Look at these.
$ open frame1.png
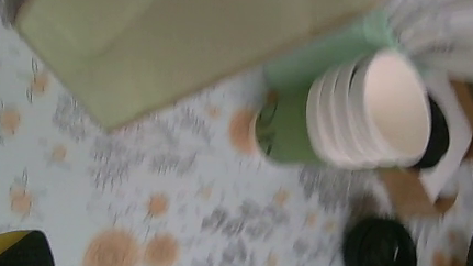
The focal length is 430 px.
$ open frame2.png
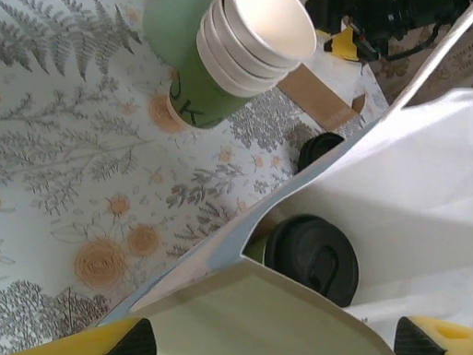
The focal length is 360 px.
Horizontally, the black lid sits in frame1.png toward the right.
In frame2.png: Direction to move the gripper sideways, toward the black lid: right.
